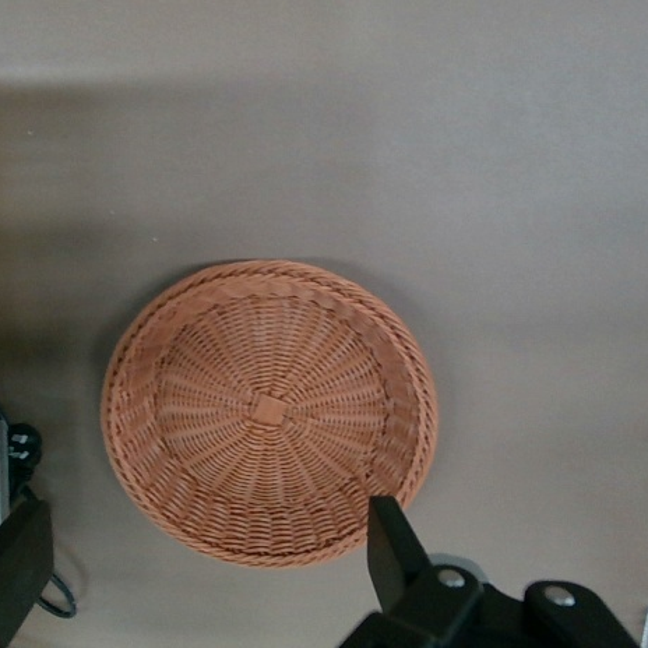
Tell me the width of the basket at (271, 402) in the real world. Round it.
29 cm
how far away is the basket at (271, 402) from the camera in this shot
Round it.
50 cm
